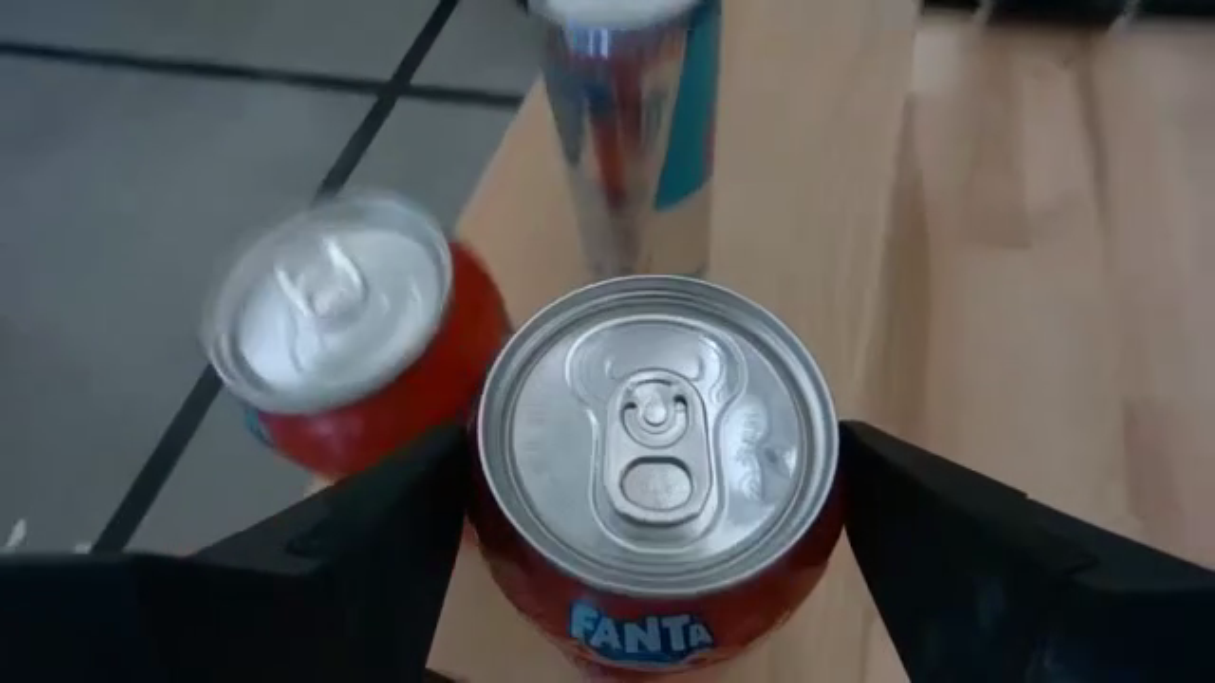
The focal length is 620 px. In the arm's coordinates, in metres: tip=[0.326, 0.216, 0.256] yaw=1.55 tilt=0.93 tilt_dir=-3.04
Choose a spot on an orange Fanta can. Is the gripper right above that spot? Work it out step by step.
Orange Fanta can: pixel (654, 456)
Going straight down, the gripper lands at: (668, 454)
Error right in the picture ~ -0.001 m
Error up in the picture ~ -0.008 m
Picture right, in the arm's axes = (cos(yaw), sin(yaw)) = (cos(1.55), sin(1.55)) = (0.021, 1.000)
Picture up, in the arm's axes = (-sin(yaw), cos(yaw)) = (-1.000, 0.021)
Move = error right * picture right + error up * picture up = -0.001 * (0.021, 1.000) + (-0.008) * (-1.000, 0.021) = (0.008, -0.001) m
Goal = tip + move = (0.326, 0.216) + (0.008, -0.001) = (0.334, 0.215) m
Length of the move = sqrt(0.008**2 + (-0.001)**2) = 0.008 m
Lined up (within 0.02 m)? 0.008 < 0.02, so yes
